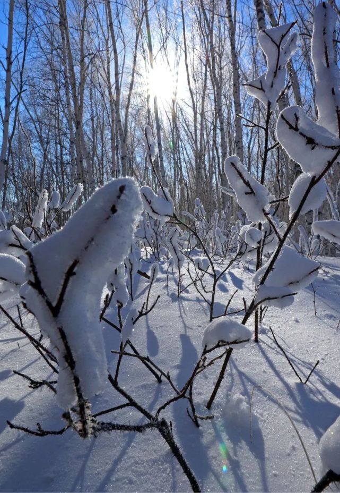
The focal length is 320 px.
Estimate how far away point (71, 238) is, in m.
0.321
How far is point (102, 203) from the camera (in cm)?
32.0
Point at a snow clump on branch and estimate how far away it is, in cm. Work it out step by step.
Position in the image: (80, 285)
Opposite edges: (60, 404), (109, 183)
Span in pixels = √((109 − 60)² + (404 − 183)²) = 226 px
Actual span ≈ 23.0 cm
Depth = focal length × actual span ÷ span in pixels = 320 × 23.0 ÷ 226 = 32.6 cm
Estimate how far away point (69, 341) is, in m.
0.330
